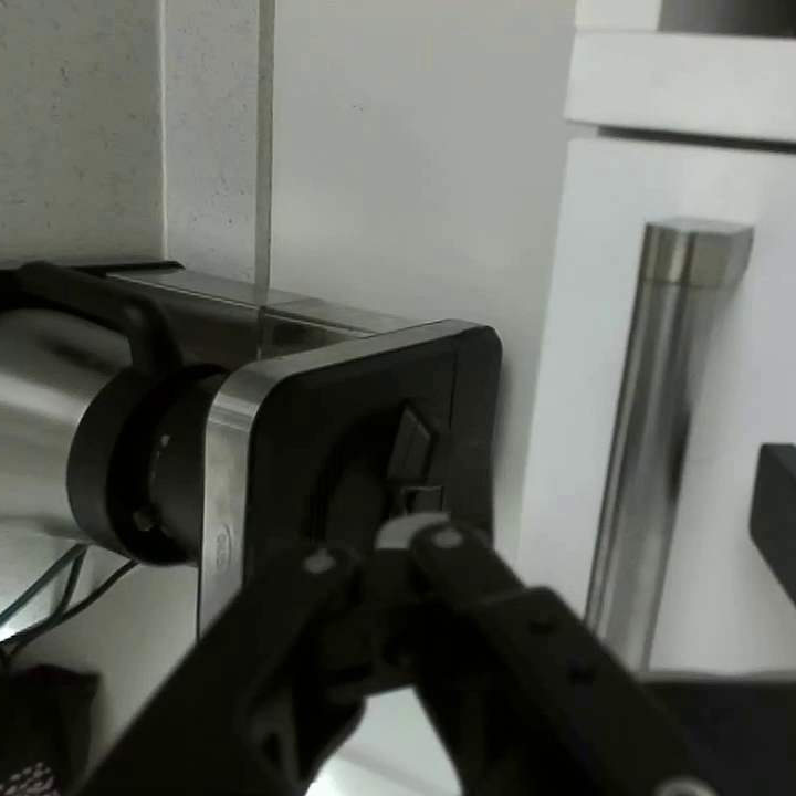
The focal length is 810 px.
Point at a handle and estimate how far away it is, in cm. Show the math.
Position in the image: (87, 294)
Edges: (39, 261), (182, 362)
Size in pixels = √((182 − 39)² + (362 − 261)²) = 175 px
True size ≈ 11.4 cm
Distance from the camera = focal length × true size / size in pixels = 810 × 11.4 / 175 = 52.8 cm
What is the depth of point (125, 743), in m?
0.082
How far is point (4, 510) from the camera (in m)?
0.522
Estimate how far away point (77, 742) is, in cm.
97.0
